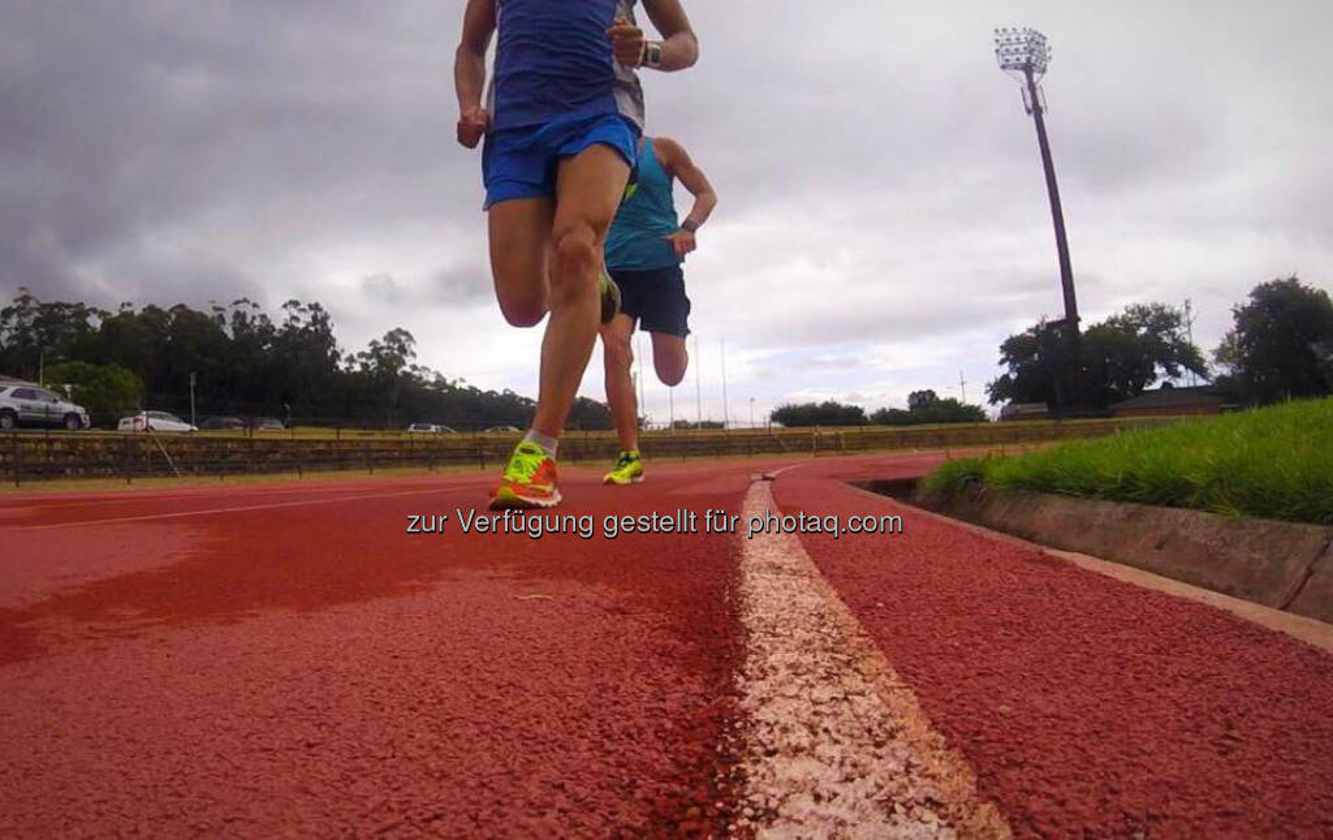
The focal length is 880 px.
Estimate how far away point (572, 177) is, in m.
2.13
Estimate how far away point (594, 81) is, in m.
2.18
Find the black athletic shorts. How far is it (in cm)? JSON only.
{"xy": [655, 298], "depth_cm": 346.4}
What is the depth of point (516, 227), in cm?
221.6
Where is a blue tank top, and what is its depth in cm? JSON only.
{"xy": [645, 220], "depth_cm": 347.6}
